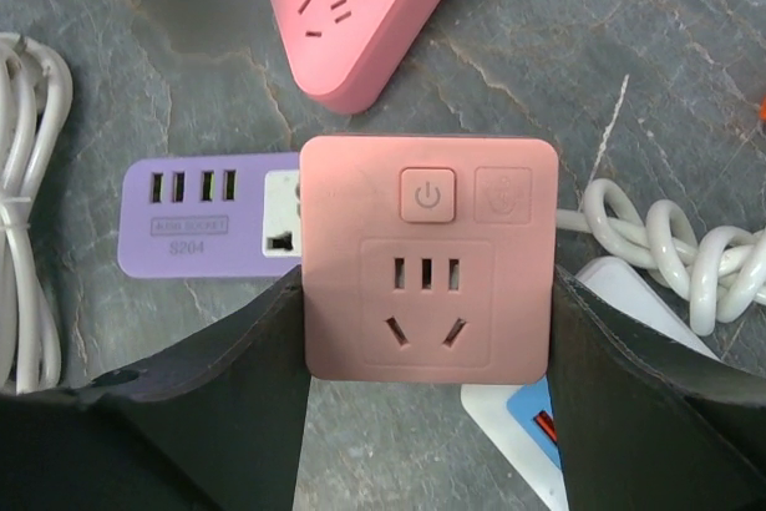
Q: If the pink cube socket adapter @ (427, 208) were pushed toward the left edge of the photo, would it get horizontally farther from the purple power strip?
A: no
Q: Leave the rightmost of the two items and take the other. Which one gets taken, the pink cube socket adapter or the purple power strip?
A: the purple power strip
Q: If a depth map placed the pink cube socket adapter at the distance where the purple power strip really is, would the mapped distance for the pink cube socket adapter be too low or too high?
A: too high
